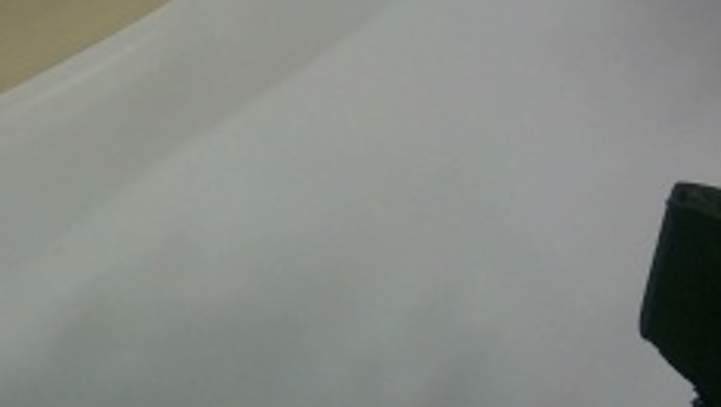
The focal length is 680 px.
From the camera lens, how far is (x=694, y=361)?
0.091 meters

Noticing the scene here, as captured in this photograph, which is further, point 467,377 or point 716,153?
point 716,153

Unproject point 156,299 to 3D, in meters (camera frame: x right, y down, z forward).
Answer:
(-0.059, 0.028, 0.191)

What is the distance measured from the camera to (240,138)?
234 mm

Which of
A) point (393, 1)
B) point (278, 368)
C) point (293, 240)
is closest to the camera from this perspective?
point (278, 368)

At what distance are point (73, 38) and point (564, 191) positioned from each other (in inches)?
7.30

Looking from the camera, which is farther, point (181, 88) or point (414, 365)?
point (181, 88)

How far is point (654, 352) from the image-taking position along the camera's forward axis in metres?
0.206

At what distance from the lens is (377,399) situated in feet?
0.605

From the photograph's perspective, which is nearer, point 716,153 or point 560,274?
point 560,274

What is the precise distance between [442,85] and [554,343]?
4.20 inches

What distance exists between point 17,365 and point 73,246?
0.040 m

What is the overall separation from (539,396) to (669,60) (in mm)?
164

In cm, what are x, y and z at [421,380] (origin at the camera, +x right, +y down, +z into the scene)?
(1.5, 4.8, 19.0)

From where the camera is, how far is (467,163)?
241 mm

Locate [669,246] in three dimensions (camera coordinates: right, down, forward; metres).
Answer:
(0.038, 0.005, 0.092)

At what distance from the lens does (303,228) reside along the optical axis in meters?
0.214

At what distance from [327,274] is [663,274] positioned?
0.122 meters

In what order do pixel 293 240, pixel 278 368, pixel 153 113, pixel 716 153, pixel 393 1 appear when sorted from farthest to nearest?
1. pixel 393 1
2. pixel 716 153
3. pixel 153 113
4. pixel 293 240
5. pixel 278 368

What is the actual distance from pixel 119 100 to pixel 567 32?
0.184 metres

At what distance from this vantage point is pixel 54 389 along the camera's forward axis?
170 mm

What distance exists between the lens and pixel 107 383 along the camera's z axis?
6.84 inches

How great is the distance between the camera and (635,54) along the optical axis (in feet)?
0.950
